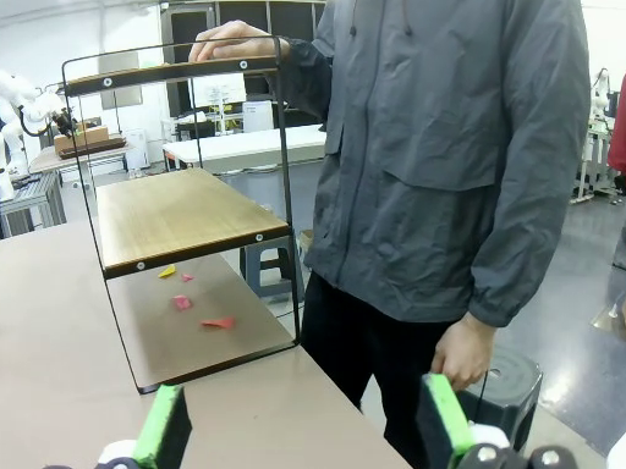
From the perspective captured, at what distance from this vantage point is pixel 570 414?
54.40 inches

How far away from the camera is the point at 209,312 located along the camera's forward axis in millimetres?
631

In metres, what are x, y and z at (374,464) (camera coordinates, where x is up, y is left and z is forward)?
(-0.209, -0.059, 0.361)

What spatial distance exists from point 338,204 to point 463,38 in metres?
0.317

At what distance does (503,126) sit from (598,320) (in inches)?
79.41

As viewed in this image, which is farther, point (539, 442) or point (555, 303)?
point (555, 303)

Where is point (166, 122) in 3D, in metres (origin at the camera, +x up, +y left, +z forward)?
(1.551, 1.967, 5.653)

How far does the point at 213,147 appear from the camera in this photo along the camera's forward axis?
2114 mm

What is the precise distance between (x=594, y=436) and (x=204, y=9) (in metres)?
6.656

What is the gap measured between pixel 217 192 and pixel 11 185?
6.879ft

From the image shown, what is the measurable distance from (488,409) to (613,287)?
6.043ft

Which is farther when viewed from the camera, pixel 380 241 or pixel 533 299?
pixel 533 299

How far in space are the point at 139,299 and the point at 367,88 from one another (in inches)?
18.78

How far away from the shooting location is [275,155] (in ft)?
6.553

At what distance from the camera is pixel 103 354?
1.730 feet

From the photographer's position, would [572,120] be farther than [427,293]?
No

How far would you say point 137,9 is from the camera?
5209 millimetres

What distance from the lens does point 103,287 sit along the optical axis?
70.9 cm

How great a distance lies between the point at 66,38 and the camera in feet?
15.756

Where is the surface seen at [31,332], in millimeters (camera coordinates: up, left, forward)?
(-147, 436, 572)

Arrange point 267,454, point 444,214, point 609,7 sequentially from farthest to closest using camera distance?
point 609,7 → point 444,214 → point 267,454

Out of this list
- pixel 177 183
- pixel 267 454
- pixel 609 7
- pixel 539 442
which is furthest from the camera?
pixel 609 7

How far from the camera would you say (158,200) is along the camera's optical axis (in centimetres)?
61.7
